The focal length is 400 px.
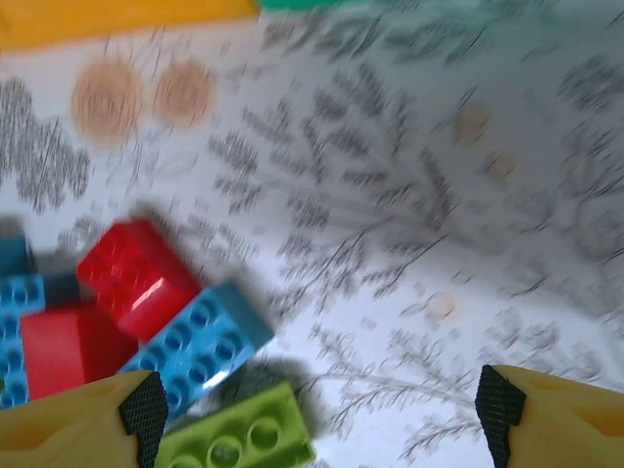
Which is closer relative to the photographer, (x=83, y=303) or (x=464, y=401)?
(x=464, y=401)

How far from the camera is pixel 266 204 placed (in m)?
0.166

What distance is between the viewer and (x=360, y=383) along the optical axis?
159 millimetres

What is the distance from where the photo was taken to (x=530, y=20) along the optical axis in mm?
134

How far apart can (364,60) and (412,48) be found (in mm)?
18

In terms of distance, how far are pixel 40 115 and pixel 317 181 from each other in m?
0.148

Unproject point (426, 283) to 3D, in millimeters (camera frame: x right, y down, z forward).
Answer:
(43, 19, 149)

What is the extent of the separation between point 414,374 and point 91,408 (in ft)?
0.380

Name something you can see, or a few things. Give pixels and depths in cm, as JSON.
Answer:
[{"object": "lime lego", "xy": [237, 443], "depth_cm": 15.3}]

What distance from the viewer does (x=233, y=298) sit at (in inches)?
6.48

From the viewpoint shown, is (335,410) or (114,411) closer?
(114,411)

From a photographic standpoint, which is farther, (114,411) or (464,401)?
(464,401)

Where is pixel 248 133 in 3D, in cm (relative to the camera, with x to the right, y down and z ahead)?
(-2.6, -4.2, 16.7)

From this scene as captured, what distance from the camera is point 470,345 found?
0.479ft

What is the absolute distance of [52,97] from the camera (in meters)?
0.196

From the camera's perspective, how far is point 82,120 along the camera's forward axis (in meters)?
0.191

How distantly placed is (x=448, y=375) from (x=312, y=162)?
9.7cm

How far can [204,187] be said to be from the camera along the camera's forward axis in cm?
17.4
